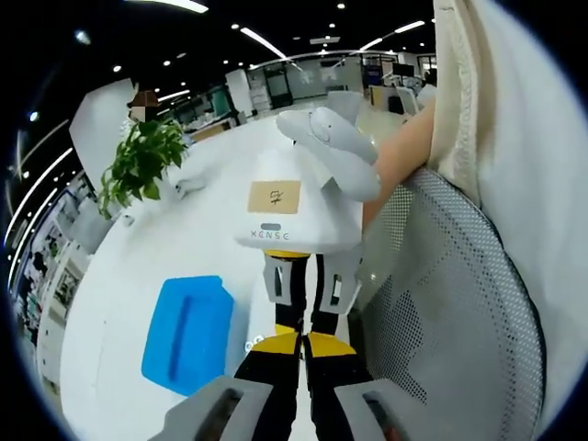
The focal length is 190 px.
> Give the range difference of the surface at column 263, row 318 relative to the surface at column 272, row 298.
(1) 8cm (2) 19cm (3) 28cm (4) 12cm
(1) 8cm
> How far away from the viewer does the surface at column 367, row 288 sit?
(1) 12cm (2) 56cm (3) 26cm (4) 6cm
(3) 26cm
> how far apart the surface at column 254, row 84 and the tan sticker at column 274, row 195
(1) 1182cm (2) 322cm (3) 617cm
(3) 617cm
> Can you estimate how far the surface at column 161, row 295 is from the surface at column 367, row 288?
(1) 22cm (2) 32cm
(2) 32cm
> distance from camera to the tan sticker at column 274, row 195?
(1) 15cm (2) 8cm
(2) 8cm
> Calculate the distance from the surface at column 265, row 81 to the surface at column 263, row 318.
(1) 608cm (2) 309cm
(1) 608cm
